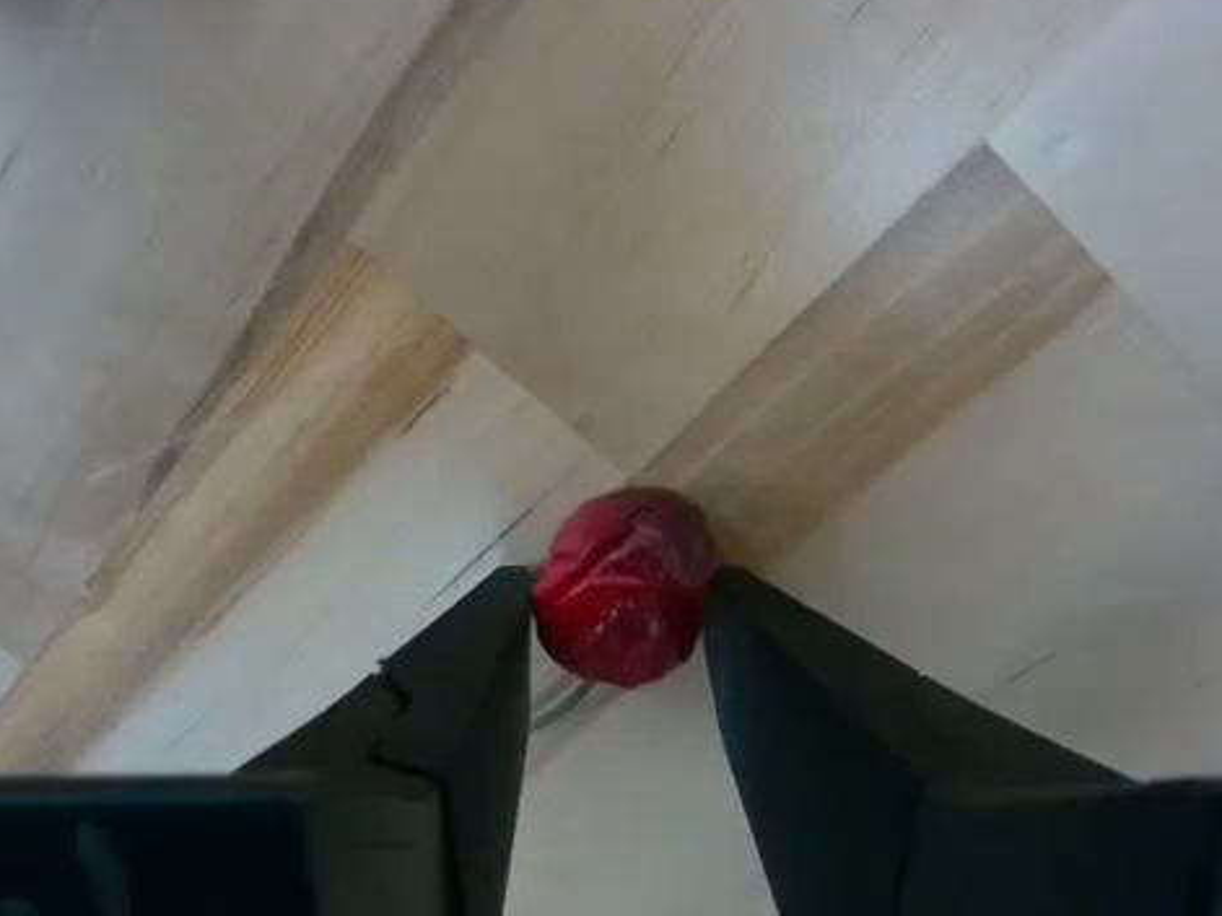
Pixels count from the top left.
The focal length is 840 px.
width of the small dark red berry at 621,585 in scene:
0.7 in
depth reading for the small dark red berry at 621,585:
3.6 in
